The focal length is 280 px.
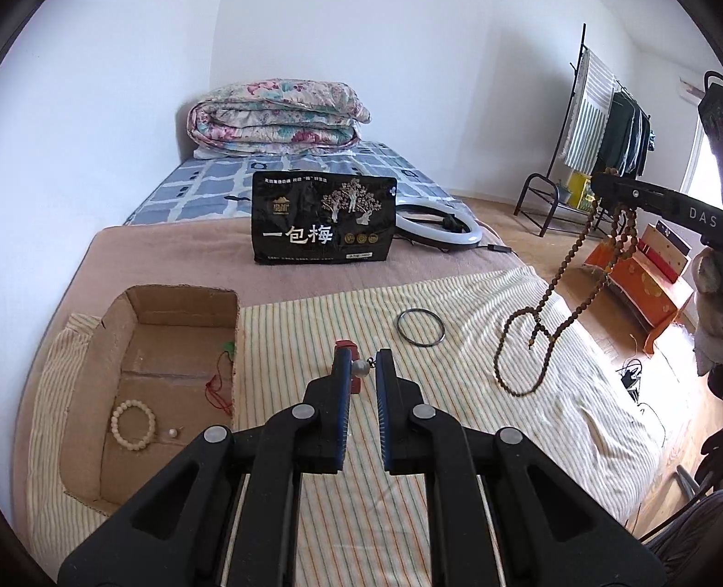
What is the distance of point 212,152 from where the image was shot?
90.9 centimetres

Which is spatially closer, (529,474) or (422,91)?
(529,474)

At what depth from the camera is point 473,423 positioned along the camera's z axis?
0.283 metres

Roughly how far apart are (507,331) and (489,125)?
71.81 inches

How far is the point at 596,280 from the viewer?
52.25 inches

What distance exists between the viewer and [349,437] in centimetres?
25.7

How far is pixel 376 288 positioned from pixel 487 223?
1469 mm

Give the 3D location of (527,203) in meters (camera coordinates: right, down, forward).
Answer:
(1.390, -0.740, 1.988)

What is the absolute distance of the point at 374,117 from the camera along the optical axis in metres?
1.422

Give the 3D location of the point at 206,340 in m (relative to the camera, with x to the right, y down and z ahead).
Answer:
(-0.186, 0.058, 0.304)

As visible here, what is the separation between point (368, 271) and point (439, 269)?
13.8 centimetres

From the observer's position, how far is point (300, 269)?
45.1 centimetres

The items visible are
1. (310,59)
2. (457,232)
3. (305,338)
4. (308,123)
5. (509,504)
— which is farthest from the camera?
(310,59)

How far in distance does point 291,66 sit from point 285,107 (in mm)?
536

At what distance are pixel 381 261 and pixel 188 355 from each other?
1.161 ft

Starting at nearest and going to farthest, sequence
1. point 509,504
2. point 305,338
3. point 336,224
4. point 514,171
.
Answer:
1. point 509,504
2. point 305,338
3. point 336,224
4. point 514,171

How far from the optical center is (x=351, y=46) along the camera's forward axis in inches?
43.18

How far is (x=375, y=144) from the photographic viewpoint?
1.439 m

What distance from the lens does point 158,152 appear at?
674 millimetres

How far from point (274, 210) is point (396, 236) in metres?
0.272

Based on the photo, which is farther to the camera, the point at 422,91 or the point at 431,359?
the point at 422,91

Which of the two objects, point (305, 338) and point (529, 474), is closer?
point (529, 474)

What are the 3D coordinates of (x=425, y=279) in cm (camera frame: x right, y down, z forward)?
(11.1, -2.5, 48.4)
